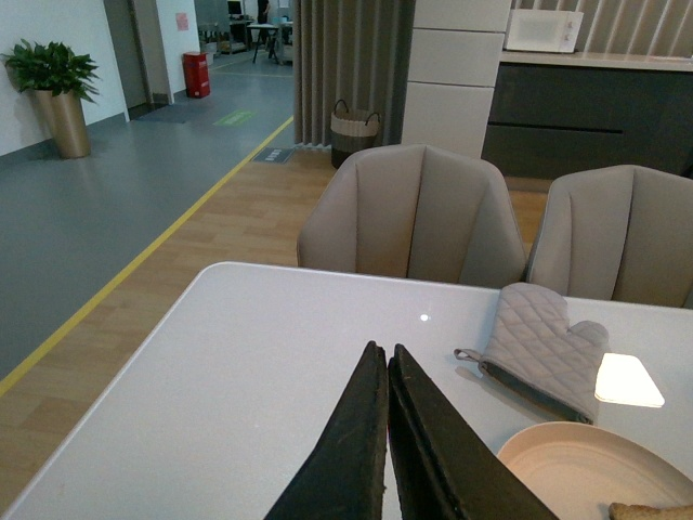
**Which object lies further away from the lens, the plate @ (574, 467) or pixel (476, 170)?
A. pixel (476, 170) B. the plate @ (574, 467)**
A

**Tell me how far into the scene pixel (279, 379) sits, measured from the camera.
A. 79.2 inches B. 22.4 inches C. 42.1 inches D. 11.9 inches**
B

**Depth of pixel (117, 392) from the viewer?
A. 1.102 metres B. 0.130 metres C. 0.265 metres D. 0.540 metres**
D

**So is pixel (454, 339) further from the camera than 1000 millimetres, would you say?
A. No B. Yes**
A

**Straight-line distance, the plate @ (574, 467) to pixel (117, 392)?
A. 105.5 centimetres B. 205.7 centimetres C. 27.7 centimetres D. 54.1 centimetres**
D

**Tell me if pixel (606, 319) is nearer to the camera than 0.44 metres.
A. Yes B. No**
B

